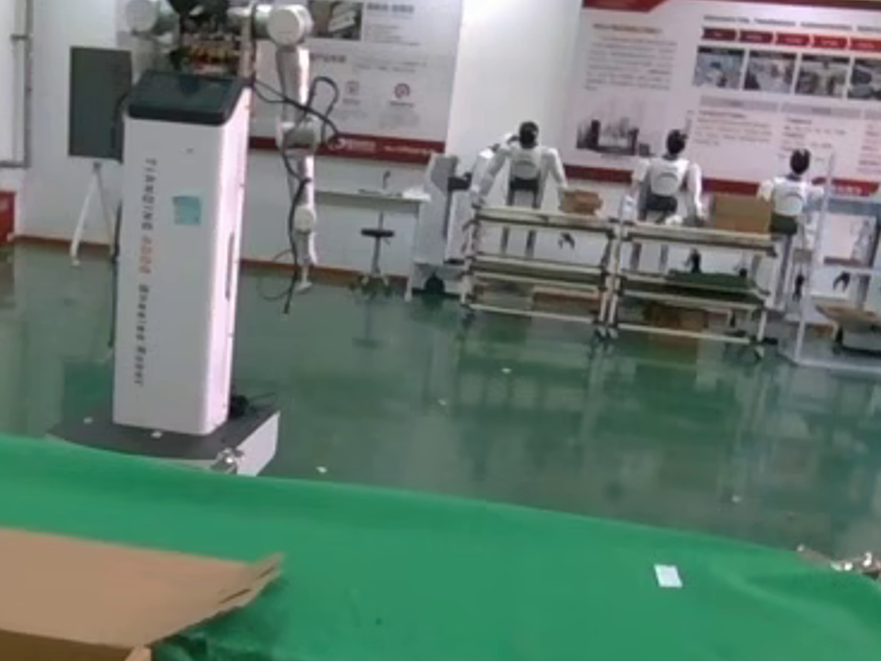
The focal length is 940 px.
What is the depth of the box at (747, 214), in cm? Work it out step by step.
Actual size ≈ 34.4 cm
Edges: (711, 209), (770, 218)
Size in the image = √((770 − 711)² + (218 − 209)²) = 60 px
Depth = focal length × actual size ÷ size in the image = 940 × 34.4 ÷ 60 = 538.9 cm
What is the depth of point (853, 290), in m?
5.741
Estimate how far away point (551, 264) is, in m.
5.973
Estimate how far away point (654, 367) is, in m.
5.175
